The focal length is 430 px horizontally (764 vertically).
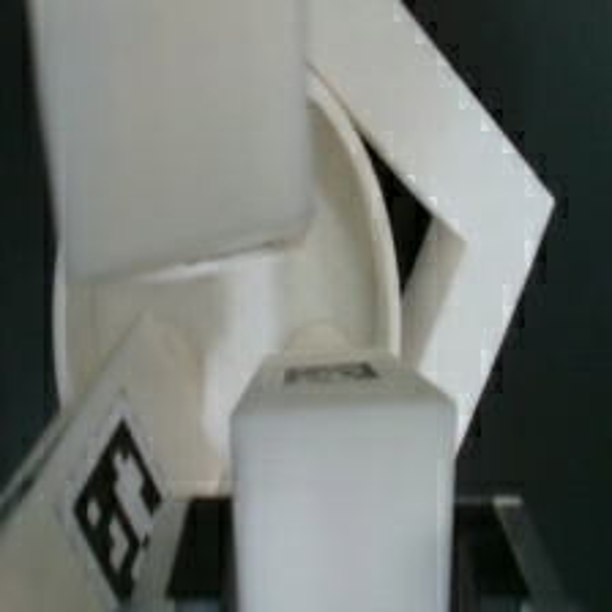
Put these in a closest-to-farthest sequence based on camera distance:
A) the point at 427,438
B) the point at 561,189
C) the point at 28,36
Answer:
1. the point at 427,438
2. the point at 28,36
3. the point at 561,189

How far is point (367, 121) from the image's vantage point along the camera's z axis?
0.120 metres

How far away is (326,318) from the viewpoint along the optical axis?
14.9 cm

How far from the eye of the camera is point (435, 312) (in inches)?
5.25

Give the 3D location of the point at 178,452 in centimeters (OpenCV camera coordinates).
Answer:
(-3.6, 2.4, 12.0)

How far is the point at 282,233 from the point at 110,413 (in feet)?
0.212

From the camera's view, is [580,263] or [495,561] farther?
[580,263]

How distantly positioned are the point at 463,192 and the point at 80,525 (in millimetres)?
108

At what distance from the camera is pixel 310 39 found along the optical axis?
0.378ft

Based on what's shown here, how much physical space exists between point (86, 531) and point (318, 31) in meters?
0.087

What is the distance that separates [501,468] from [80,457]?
150 mm

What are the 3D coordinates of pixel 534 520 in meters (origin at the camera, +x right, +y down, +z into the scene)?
(0.092, 0.051, 0.178)

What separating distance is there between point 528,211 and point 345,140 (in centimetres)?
5.7

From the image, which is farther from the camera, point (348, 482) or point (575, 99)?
point (575, 99)

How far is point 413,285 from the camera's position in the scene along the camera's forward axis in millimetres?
153

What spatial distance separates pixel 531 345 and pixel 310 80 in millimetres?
108

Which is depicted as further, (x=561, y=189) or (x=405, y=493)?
(x=561, y=189)

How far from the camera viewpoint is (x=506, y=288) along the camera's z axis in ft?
0.431

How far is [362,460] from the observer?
6.8cm

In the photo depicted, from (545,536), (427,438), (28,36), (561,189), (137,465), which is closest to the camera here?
(427,438)

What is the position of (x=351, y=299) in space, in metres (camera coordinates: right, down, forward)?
(0.014, 0.000, 0.146)

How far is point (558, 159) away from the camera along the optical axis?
6.17 inches

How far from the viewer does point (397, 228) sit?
15.5 cm
